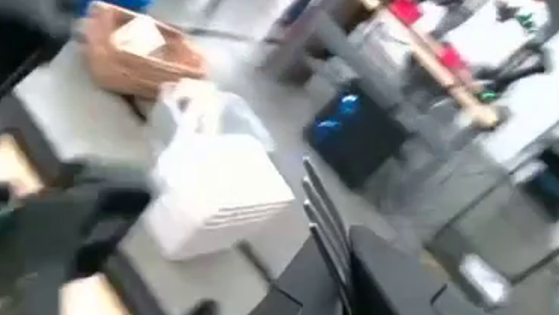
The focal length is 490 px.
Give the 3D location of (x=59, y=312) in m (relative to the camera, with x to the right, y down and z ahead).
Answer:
(-0.059, 0.042, 0.132)

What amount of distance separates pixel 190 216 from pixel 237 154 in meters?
0.31

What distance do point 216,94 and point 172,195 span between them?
63.8 centimetres

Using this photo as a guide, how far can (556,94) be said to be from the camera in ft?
12.47

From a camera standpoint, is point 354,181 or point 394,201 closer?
point 354,181

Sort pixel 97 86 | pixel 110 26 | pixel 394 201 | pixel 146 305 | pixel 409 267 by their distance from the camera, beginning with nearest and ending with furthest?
pixel 409 267, pixel 146 305, pixel 97 86, pixel 110 26, pixel 394 201

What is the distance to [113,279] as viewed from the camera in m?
0.41

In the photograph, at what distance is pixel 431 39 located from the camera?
324.0 centimetres

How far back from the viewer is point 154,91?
2.27 metres

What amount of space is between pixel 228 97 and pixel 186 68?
1.066 ft

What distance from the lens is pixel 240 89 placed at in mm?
2933

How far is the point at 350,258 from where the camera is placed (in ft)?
0.28

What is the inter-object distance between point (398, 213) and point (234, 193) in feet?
5.95

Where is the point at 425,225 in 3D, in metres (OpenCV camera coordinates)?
(0.966, 0.448, 3.219)

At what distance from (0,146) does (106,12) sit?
2.14 metres

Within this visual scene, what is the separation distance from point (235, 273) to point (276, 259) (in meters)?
0.26

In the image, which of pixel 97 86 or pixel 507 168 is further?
pixel 507 168

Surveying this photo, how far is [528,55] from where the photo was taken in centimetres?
359.6

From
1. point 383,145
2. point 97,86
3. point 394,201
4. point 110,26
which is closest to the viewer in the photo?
point 97,86

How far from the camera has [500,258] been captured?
334.3 centimetres

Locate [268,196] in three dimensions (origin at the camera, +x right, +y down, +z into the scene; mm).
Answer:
(-36, 136, 1707)

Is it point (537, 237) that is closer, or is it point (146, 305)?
point (146, 305)

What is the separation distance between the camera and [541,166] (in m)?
3.68
